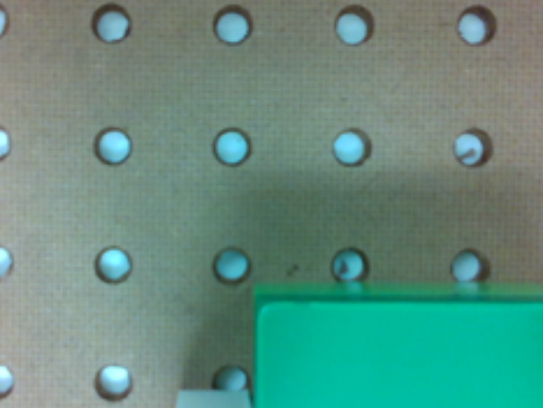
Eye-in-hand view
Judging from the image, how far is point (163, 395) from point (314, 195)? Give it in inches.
2.1
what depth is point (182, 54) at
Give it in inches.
5.9
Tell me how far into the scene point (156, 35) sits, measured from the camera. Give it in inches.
5.9
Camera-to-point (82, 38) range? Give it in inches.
5.8
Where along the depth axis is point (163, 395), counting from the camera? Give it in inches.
5.9
